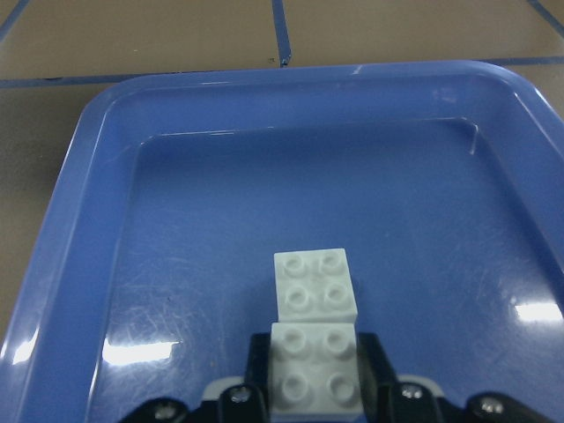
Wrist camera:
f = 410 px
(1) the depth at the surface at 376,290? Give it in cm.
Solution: ~19.4 cm.
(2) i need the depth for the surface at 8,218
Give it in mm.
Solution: ~223 mm.
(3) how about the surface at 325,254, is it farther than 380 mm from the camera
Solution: No.
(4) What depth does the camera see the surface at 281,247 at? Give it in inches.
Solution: ~8.2 in.
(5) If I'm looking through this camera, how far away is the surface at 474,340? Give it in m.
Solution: ~0.178 m.
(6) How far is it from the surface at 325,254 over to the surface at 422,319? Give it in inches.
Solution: ~2.1 in.
